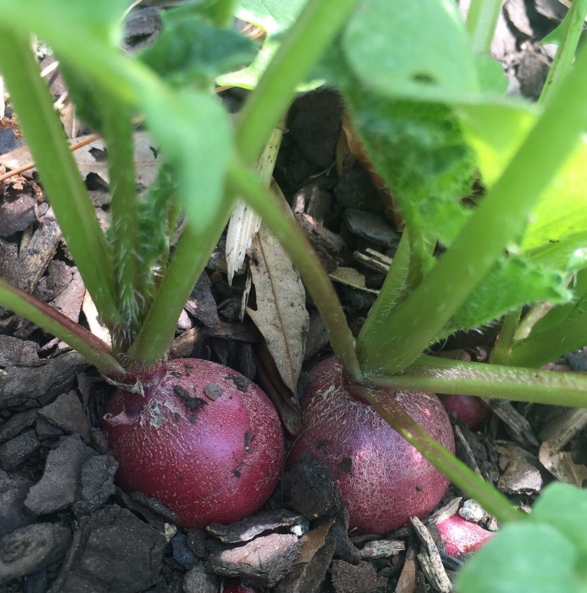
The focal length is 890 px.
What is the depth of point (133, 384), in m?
0.164
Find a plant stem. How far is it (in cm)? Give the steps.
Location: (123, 214)
Opposite edges: (116, 102), (127, 346)
Apparent size = √((127 - 116)² + (346 - 102)²) = 244 px
Physical size ≈ 4.0 cm
Distance = focal length × physical size / apparent size = 890 × 4.0 / 244 = 14.6 cm
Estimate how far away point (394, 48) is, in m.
0.112
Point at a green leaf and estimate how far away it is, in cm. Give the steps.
Location: (417, 160)
Opposite edges: (351, 85), (460, 228)
Apparent size = √((460 - 351)² + (228 - 85)²) = 180 px
Physical size ≈ 2.7 cm
Distance = focal length × physical size / apparent size = 890 × 2.7 / 180 = 13.3 cm
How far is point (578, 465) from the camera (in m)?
0.198
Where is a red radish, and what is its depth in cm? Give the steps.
Location: (196, 441)
Opposite edges: (107, 404), (279, 475)
Apparent size = √((279 - 107)² + (475 - 404)²) = 186 px
Physical size ≈ 3.5 cm
Distance = focal length × physical size / apparent size = 890 × 3.5 / 186 = 16.7 cm
